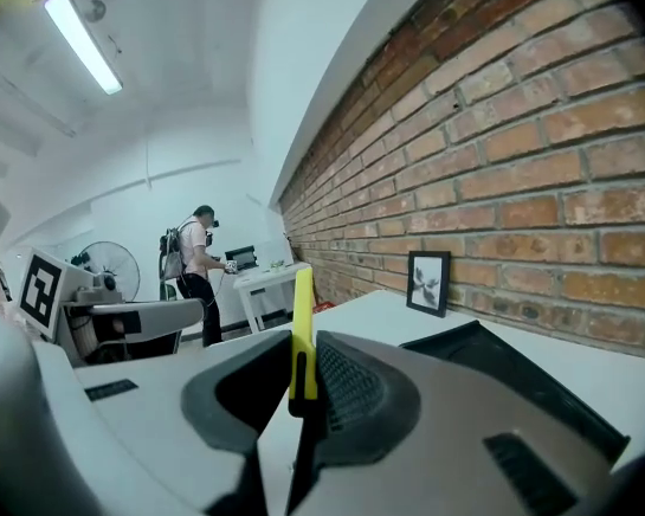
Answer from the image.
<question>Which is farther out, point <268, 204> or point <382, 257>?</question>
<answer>point <268, 204></answer>
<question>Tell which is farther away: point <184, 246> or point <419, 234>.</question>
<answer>point <184, 246></answer>
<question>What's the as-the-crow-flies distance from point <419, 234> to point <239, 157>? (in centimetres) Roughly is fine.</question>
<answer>233</answer>
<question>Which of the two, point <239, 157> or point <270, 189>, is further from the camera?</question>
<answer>point <239, 157></answer>
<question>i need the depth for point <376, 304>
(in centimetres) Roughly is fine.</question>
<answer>53</answer>
